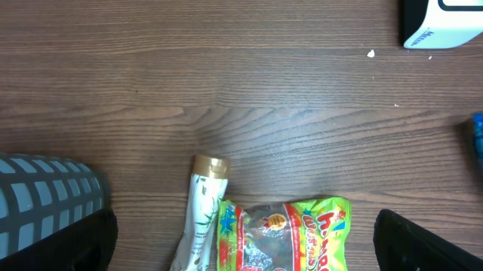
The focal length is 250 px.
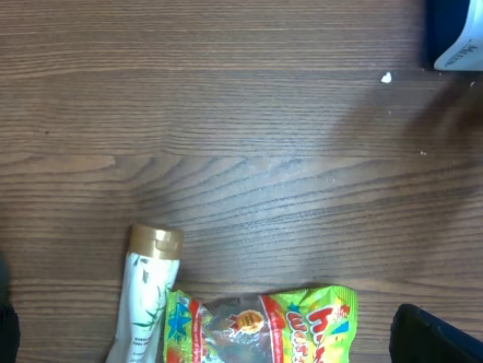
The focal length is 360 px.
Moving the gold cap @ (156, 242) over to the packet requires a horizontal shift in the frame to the right.
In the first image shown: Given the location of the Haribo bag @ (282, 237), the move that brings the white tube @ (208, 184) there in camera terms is 9.1cm to the right, 6.9cm down and 0.6cm forward.
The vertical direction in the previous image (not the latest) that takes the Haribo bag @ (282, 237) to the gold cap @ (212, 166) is up.
